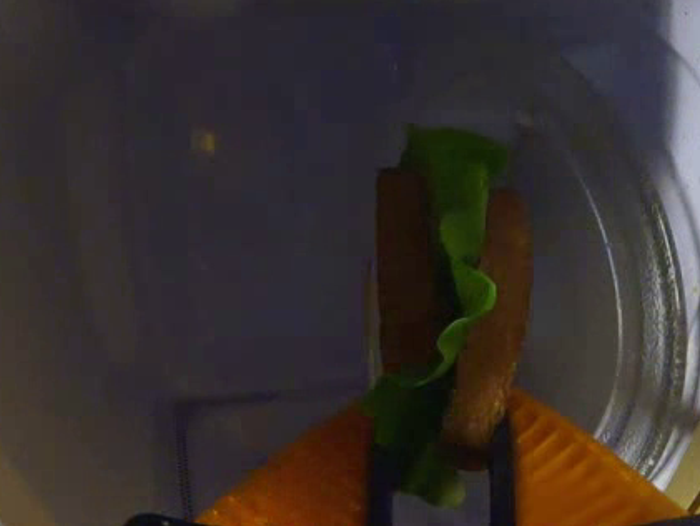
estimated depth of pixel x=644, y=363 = 14.1 centimeters
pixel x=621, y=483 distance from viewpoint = 9.0 centimeters
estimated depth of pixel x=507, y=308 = 11.9 centimeters
